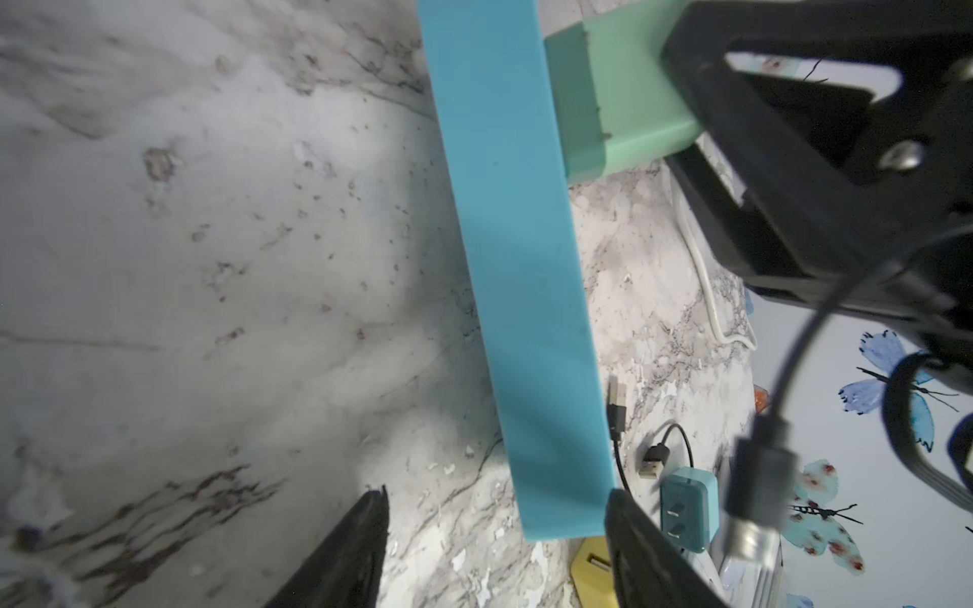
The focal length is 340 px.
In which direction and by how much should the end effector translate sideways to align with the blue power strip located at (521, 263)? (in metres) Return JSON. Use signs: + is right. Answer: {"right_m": 0.008}
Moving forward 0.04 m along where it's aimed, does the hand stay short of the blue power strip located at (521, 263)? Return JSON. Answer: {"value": false}
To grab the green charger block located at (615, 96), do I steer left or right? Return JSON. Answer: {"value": "right"}
